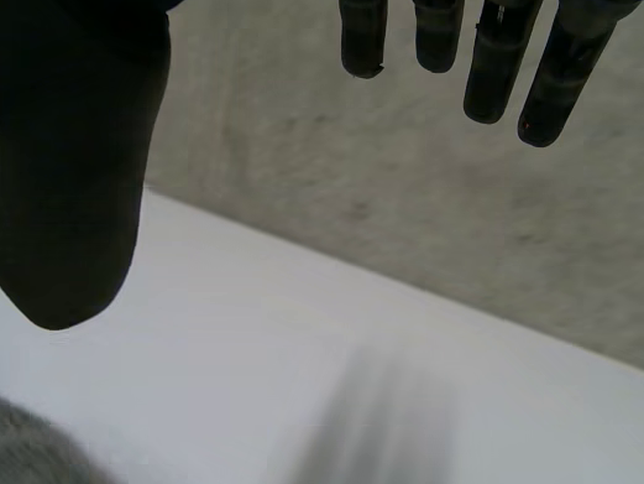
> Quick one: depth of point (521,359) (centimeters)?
It's about 53 cm away.
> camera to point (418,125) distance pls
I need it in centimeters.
The camera is 56 cm from point (418,125).
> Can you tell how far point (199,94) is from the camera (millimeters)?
It's about 634 mm away.
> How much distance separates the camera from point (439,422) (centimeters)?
42 cm or so.
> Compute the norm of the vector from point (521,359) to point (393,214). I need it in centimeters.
Estimated: 22 cm.
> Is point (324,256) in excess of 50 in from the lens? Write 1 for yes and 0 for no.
0
